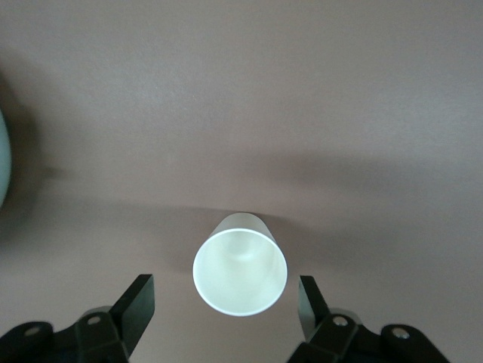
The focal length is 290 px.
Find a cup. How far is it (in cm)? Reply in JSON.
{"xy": [240, 265], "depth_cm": 30.6}
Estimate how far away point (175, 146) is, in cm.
30.0
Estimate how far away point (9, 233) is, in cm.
32.1
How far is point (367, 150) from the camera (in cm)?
29.7
